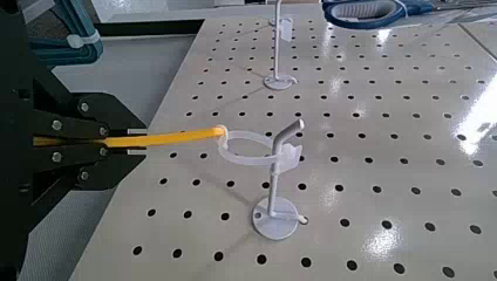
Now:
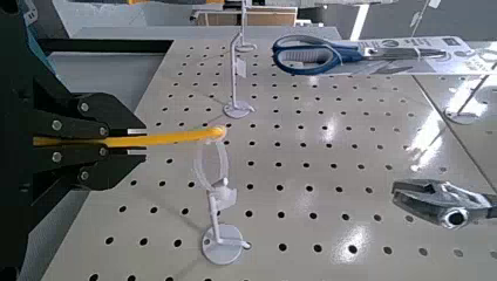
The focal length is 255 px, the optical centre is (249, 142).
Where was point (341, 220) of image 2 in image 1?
[411, 194]
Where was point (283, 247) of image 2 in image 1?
[345, 223]
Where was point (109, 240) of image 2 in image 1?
[151, 212]
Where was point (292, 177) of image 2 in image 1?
[347, 148]
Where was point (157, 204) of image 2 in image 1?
[199, 176]
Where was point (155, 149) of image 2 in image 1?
[193, 122]
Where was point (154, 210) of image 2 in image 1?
[196, 182]
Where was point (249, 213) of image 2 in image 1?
[302, 186]
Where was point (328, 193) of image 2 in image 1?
[392, 165]
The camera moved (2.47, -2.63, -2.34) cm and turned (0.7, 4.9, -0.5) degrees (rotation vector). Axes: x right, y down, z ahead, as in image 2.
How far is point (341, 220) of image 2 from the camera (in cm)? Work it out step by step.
In image 1: (411, 194)
Lens distortion: small
With the camera's turn undone = (411, 194) rotated by (-0.7, -4.9, 0.5) degrees = (382, 196)
Disparity in x = 382 − 341 = 41 px
Pixels from centre = 382 − 249 = 133 px
Depth = (focal length × move right − pixels from centre × move ahead) ÷ disparity = (255 × 2.47 − 133 × (-2.34)) ÷ 41 = (629.85 − (-311.22)) ÷ 41 = 941.07 ÷ 41 = 23.0 cm
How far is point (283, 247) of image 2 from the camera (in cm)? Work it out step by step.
In image 1: (345, 223)
Lens distortion: small
With the camera's turn undone = (345, 223) rotated by (-0.7, -4.9, 0.5) degrees = (320, 225)
Disparity in x = 320 − 283 = 37 px
Pixels from centre = 320 − 249 = 71 px
Depth = (focal length × move right − pixels from centre × move ahead) ÷ disparity = (255 × 2.47 − 71 × (-2.34)) ÷ 37 = (629.85 − (-166.14)) ÷ 37 = 795.99 ÷ 37 = 21.5 cm
